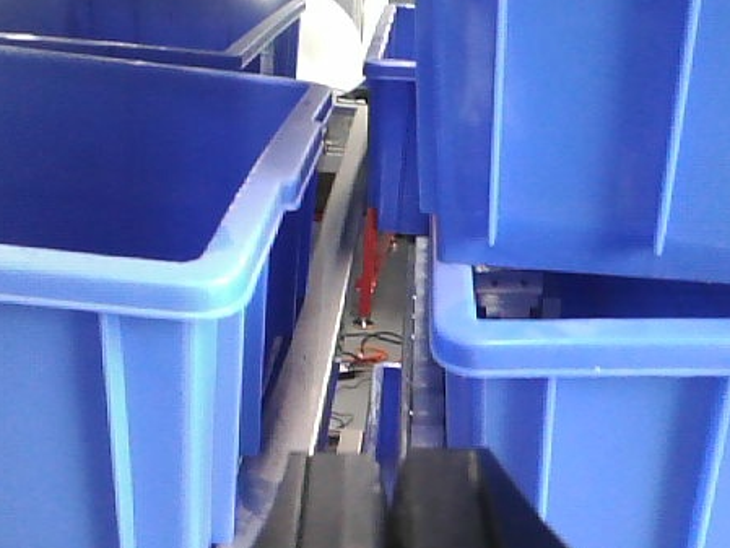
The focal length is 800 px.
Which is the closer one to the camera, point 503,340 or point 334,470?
point 334,470

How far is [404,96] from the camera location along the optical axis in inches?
28.51

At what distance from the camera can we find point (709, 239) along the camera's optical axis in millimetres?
323

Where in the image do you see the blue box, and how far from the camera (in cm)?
(72,262), 28.0 cm

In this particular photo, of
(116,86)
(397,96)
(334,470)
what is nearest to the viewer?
(334,470)

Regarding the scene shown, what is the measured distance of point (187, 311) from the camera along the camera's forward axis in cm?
27.8

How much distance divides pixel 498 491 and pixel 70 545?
0.972 ft

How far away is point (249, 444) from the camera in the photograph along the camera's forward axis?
41.1cm

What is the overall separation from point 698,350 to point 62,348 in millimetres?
229

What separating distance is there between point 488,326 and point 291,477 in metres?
0.20

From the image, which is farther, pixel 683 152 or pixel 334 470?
pixel 683 152

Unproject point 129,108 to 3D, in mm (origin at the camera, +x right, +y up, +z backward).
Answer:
(-169, 119, -586)

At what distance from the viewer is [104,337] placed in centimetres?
29.2

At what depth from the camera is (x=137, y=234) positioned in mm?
629

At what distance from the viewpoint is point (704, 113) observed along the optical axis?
0.976 ft

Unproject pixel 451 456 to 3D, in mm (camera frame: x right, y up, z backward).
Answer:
(12, -25, -108)

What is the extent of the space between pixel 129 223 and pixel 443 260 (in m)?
0.36

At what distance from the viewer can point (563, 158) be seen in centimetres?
31.7
